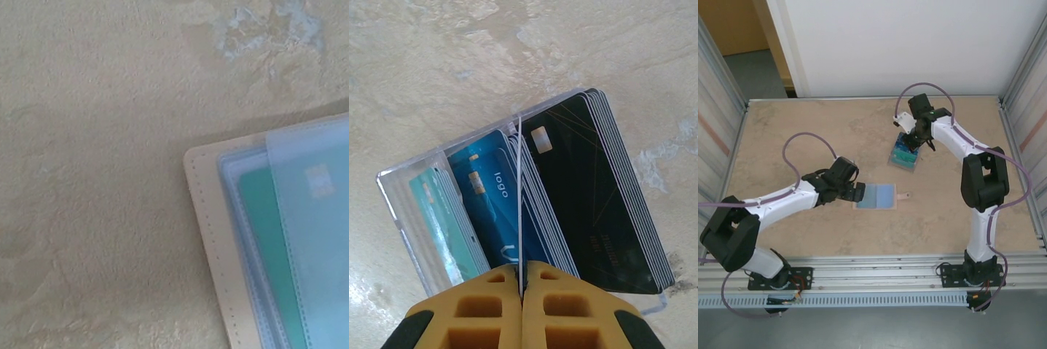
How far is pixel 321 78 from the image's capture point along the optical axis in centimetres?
17.0

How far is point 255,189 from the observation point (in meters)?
0.15

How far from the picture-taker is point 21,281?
15.6 cm

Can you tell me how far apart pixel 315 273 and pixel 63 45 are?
125 mm

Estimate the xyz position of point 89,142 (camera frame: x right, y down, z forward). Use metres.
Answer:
(-0.032, -0.012, 0.162)

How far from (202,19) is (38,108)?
7.3 cm

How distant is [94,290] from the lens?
0.16m

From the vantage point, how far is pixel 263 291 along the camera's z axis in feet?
0.50

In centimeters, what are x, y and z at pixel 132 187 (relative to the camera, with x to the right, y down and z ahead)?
(-1.6, 0.5, 16.1)

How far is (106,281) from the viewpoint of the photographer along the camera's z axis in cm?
15.7

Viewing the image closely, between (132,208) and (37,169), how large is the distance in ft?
0.13

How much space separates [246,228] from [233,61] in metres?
0.06

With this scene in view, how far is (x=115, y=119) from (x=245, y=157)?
5.0cm

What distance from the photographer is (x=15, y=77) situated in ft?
0.54

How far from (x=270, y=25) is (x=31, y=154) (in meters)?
0.10

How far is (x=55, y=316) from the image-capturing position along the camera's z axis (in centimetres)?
15.5

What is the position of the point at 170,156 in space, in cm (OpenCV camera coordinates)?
(-0.2, -0.7, 16.3)

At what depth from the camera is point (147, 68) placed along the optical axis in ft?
0.55
